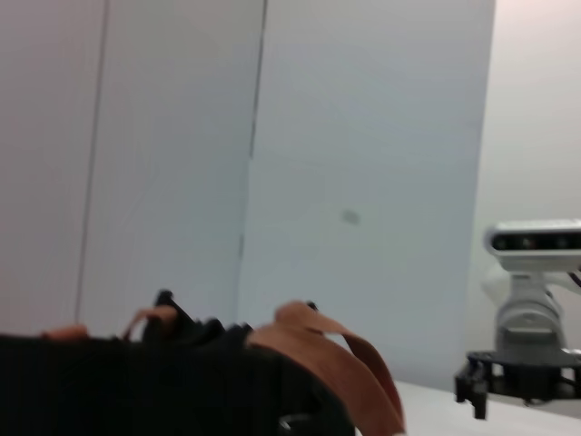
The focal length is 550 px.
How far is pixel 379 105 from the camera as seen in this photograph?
99.3cm

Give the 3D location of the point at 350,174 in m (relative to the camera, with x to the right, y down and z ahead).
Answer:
(0.121, -0.083, 1.005)

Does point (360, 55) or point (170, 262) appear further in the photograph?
point (360, 55)

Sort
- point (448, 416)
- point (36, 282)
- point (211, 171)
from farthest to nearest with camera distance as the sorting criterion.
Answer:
1. point (211, 171)
2. point (448, 416)
3. point (36, 282)

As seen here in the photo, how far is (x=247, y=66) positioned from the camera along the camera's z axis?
1023 millimetres

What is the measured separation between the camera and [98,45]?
680mm

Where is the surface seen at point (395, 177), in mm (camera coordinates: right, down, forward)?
(196, -76, 981)

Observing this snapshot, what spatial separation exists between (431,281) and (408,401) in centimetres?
22.0

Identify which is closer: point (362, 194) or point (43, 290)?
point (43, 290)

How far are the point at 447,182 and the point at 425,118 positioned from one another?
0.386 ft

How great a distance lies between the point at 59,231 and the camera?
65.2cm

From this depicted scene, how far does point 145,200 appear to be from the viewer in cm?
79.1

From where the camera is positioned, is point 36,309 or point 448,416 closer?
point 36,309

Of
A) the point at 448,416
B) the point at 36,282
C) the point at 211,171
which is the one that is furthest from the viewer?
the point at 211,171

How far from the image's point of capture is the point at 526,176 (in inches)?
36.31

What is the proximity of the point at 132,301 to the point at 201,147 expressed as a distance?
27.7 centimetres

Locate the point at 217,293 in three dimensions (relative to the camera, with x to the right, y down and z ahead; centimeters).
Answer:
(-12.2, 13.4, 100.9)

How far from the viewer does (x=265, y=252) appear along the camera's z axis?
1.051 metres

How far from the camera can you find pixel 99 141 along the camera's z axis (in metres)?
0.696

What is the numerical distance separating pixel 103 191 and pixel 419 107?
0.560 m

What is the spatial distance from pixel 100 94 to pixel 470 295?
0.666 m

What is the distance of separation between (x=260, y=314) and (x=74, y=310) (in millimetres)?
428

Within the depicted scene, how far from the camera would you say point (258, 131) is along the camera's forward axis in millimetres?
1062
